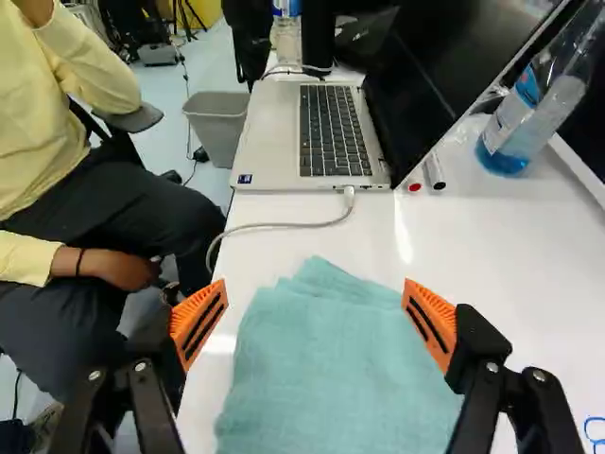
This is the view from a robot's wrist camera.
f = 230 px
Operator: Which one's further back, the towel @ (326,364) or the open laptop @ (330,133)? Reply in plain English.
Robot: The open laptop, I'd say.
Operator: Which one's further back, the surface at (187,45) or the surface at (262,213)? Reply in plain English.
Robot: The surface at (187,45), I'd say.
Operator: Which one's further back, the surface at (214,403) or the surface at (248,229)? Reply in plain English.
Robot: The surface at (248,229), I'd say.
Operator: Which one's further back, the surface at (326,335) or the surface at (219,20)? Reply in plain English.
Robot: The surface at (219,20), I'd say.
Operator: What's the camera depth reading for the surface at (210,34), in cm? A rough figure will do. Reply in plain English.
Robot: The camera is 289cm from the surface at (210,34).
